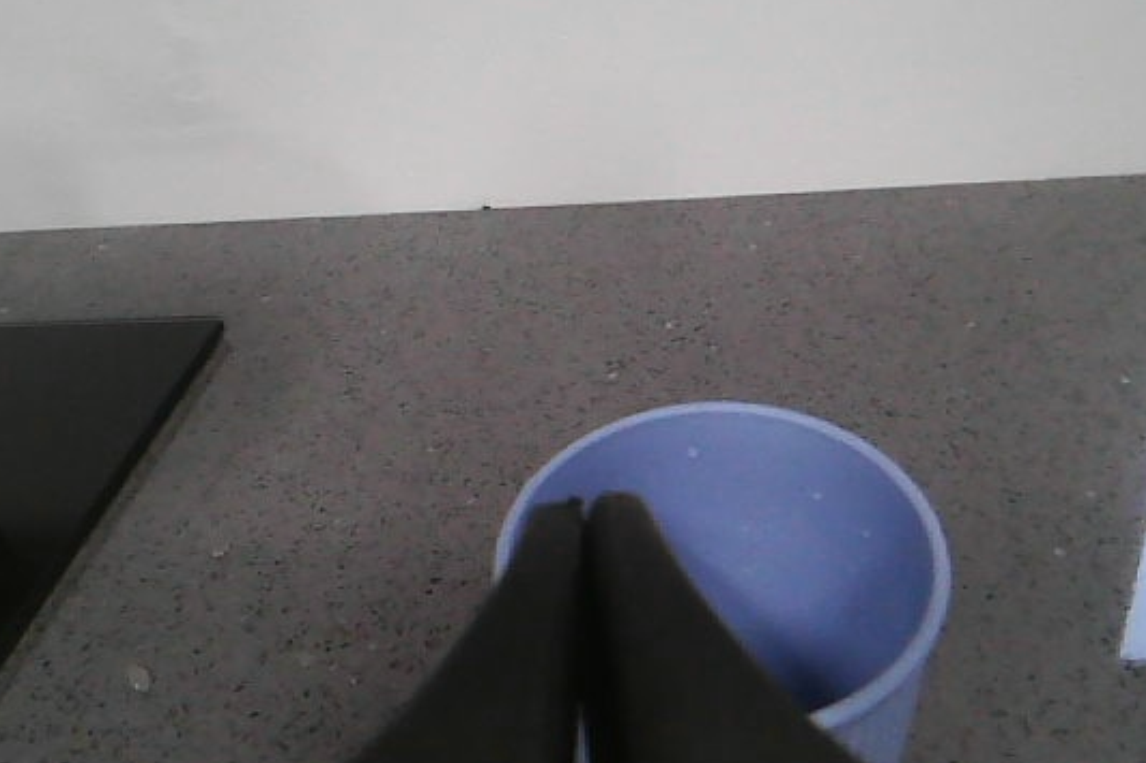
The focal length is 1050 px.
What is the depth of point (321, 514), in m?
0.37
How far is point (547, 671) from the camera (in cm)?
8.0
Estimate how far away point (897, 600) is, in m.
0.20
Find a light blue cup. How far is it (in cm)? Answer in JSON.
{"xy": [796, 527], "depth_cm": 23.4}
